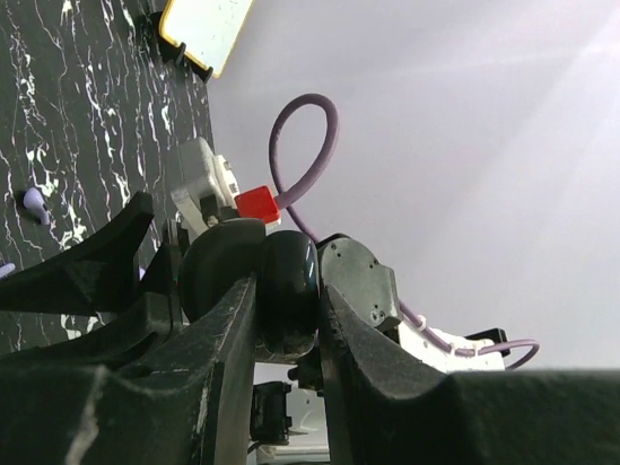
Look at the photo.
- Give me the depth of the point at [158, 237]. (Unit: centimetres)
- About 56.9cm.
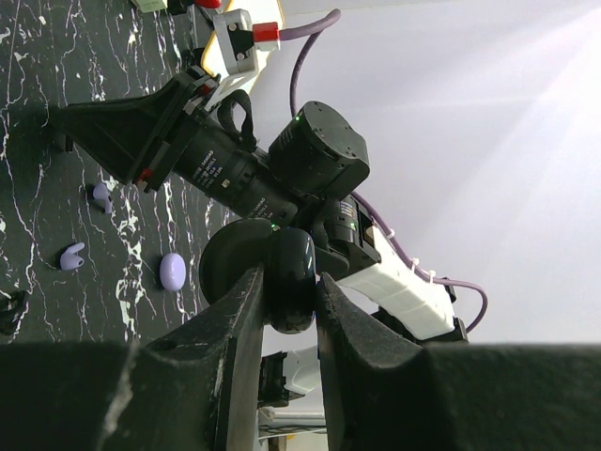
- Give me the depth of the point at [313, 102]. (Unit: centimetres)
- About 27.9cm.
